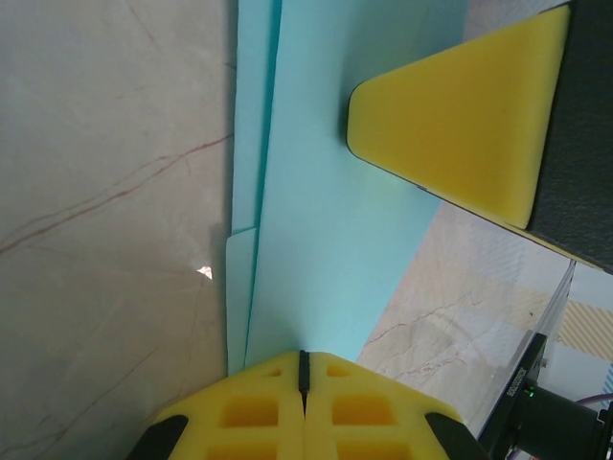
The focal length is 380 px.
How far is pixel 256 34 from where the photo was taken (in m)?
0.064

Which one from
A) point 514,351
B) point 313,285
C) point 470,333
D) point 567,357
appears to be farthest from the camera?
point 567,357

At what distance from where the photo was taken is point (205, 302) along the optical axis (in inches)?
2.72

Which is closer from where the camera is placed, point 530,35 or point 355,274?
point 530,35

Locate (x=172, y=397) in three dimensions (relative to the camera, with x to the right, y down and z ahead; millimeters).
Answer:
(-24, 30, 69)

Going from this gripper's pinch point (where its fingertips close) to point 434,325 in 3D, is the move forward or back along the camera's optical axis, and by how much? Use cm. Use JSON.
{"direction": "forward", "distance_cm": 7.1}

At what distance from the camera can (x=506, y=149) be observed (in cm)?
6.0

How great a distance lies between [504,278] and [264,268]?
0.710ft

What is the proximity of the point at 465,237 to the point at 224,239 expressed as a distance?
0.132 m

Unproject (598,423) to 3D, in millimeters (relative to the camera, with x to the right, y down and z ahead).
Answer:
(258, 166, 324)

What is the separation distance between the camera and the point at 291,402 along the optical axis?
65 mm

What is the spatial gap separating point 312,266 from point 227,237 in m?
0.028

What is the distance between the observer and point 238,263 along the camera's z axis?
7.3 centimetres

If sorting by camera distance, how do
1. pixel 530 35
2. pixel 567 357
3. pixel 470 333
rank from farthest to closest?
1. pixel 567 357
2. pixel 470 333
3. pixel 530 35

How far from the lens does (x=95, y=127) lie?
0.049 meters

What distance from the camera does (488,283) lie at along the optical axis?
0.710 feet

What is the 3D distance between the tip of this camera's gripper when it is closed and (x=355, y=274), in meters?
0.030

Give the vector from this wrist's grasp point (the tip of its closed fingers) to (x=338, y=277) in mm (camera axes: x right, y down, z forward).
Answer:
(9, -23, 7)

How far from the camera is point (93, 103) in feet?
0.158

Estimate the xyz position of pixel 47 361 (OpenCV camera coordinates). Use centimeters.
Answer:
(-3.5, 1.8, 5.1)

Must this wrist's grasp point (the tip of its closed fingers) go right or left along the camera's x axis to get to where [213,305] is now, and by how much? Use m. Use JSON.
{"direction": "left", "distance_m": 0.017}

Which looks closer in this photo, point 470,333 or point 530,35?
point 530,35

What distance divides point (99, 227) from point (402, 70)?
59 millimetres

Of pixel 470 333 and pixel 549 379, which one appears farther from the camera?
pixel 549 379

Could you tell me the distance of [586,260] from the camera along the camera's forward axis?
62 millimetres

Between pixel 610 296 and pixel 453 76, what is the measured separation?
67.4 centimetres

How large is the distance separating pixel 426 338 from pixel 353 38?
4.97 inches
